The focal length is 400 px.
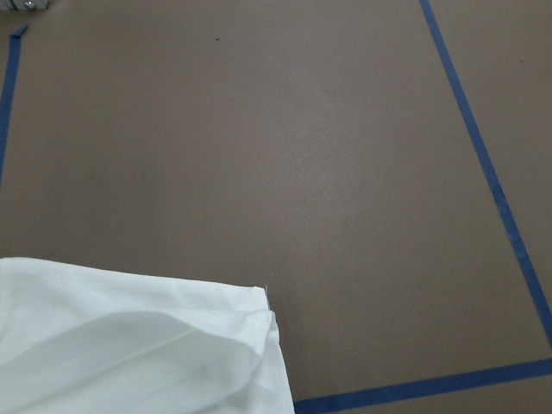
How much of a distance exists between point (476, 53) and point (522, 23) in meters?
0.07

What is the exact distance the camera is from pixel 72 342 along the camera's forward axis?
0.27 m

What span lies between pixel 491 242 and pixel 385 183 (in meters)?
0.09

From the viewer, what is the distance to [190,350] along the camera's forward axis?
0.864 feet

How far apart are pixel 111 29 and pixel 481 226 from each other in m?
0.37

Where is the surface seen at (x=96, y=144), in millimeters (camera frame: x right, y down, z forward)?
(-149, -50, 328)

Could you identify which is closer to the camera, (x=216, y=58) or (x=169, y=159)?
(x=169, y=159)

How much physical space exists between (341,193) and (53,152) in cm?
23.6

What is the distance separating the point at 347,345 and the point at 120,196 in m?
0.20

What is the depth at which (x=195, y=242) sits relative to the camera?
29.7 cm

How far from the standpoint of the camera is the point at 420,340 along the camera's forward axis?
0.28 metres

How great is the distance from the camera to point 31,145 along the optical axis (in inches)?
12.78

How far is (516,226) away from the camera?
1.030ft

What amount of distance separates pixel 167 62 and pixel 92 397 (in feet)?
0.91

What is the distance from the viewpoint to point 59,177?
315 mm

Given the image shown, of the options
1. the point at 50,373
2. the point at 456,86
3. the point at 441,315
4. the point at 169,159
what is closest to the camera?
the point at 50,373

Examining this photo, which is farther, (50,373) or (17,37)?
(17,37)

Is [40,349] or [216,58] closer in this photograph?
[40,349]

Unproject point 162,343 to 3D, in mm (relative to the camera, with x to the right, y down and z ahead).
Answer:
(-76, 92, 266)

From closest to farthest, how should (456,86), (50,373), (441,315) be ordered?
1. (50,373)
2. (441,315)
3. (456,86)

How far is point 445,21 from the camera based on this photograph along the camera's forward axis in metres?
0.40

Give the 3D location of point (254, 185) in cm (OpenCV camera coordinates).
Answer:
(-1.8, -1.6, 31.9)

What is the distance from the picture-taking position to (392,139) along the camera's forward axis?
0.34 meters
